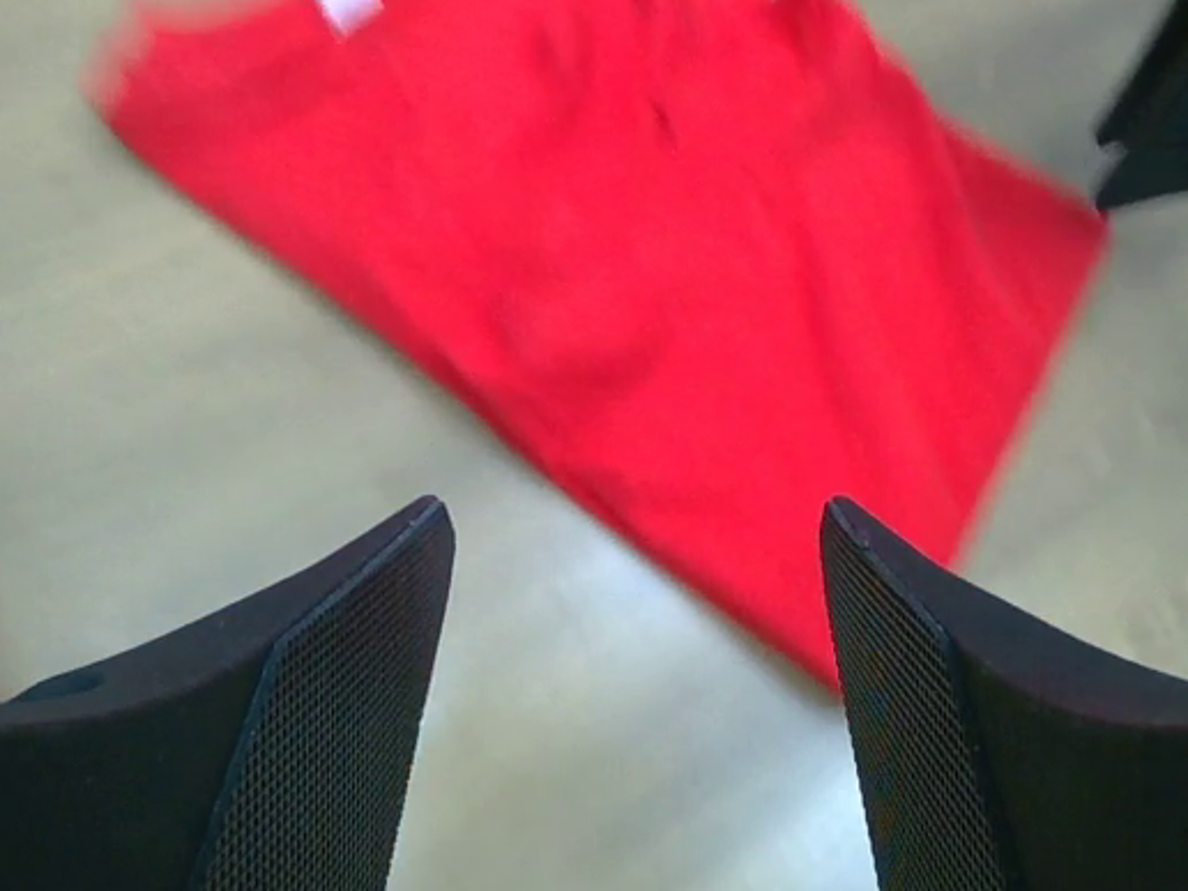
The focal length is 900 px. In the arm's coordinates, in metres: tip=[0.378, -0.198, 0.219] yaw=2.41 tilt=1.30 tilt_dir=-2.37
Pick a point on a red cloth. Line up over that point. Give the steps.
Red cloth: at (634, 187)
Where the gripper would land: (529, 675)
Gap right in the picture ≈ 0.031 m
Gap up in the picture ≈ 0.202 m
Picture right, in the arm's axes = (cos(yaw), sin(yaw)) = (cos(2.41), sin(2.41)) = (-0.744, 0.668)
Picture up, in the arm's axes = (-sin(yaw), cos(yaw)) = (-0.668, -0.744)
Move = gap right × picture right + gap up × picture up = 0.031 × (-0.744, 0.668) + 0.202 × (-0.668, -0.744) = (-0.158, -0.130) m
Goal = tip + move = (0.378, -0.198) + (-0.158, -0.130) = (0.220, -0.328) m
Distance to move = √((-0.158)² + (-0.130)²) = 0.205 m
Already lined up (within 0.02 m)? 0.205 ≥ 0.02, so no
